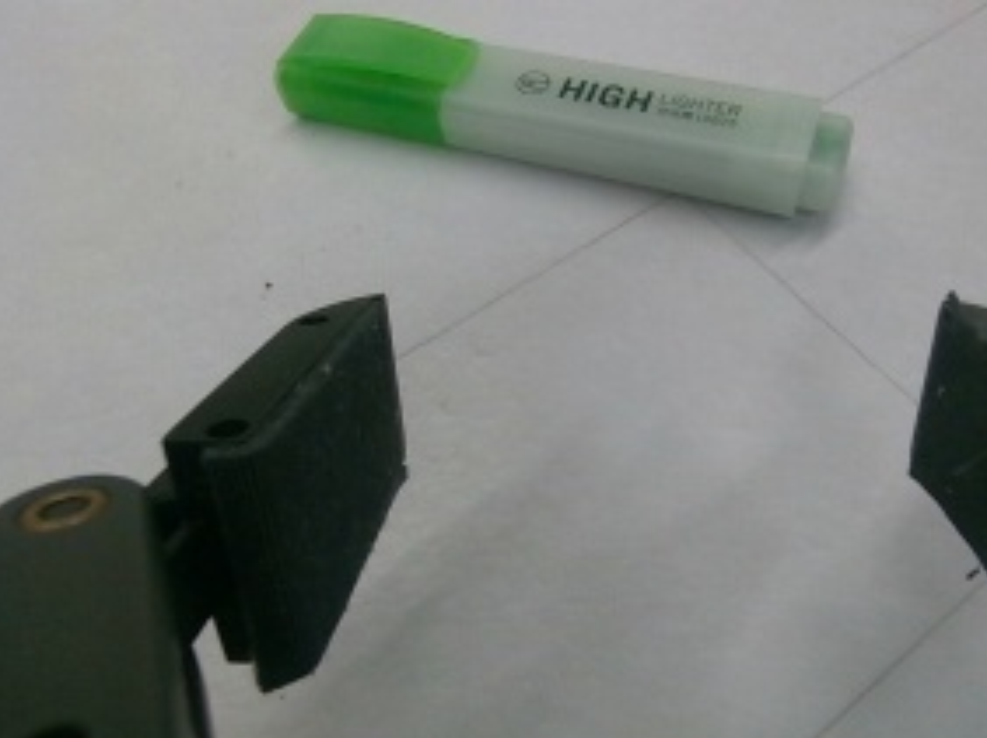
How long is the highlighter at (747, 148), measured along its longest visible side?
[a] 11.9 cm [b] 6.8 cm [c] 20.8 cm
a
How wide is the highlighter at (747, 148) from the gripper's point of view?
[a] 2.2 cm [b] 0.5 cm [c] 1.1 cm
a
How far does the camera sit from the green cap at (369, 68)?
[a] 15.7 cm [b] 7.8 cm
a
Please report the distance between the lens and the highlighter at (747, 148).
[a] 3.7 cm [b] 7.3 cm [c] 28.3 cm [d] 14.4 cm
d
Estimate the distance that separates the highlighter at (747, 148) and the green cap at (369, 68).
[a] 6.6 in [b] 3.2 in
b
